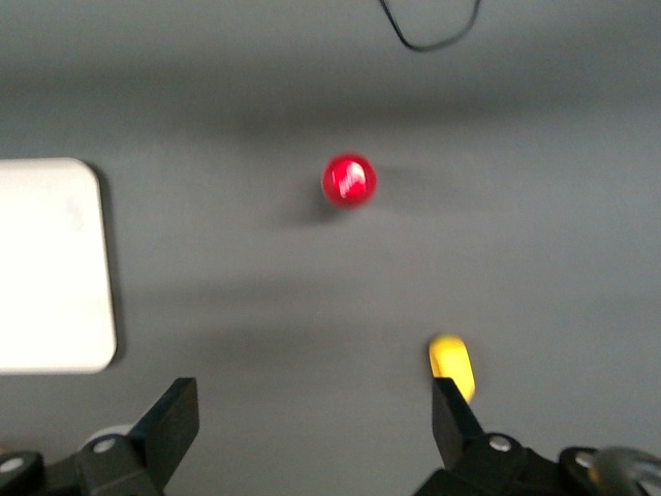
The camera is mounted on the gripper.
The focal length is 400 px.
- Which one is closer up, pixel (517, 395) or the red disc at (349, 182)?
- Between the red disc at (349, 182) and pixel (517, 395), the nearer to the camera turns out to be the red disc at (349, 182).
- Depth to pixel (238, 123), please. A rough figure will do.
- The camera's distance to pixel (238, 123) comes out to 47 cm.
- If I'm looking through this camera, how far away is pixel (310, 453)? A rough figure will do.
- Pixel (310, 453) appears at a camera distance of 53 cm.
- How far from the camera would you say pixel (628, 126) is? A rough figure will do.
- Pixel (628, 126) has a depth from the camera of 47 cm.
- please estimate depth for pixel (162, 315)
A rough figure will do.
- Pixel (162, 315) is at a depth of 50 cm.
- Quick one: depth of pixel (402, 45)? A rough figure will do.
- From where the picture was taken, pixel (402, 45) is about 46 cm away.
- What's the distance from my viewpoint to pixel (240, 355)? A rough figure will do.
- The z-distance from the camera to pixel (240, 355) is 51 cm.
